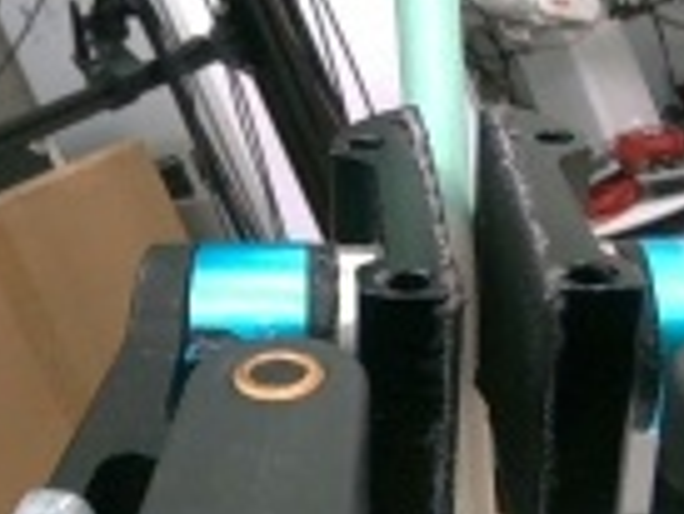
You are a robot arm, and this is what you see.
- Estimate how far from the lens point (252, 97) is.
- 1.73m.
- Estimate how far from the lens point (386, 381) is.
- 0.08m.
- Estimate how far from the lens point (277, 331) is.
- 0.08m.
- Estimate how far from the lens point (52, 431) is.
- 2.09m.
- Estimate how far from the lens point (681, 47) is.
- 3.40m.
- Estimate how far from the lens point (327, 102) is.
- 1.61m.
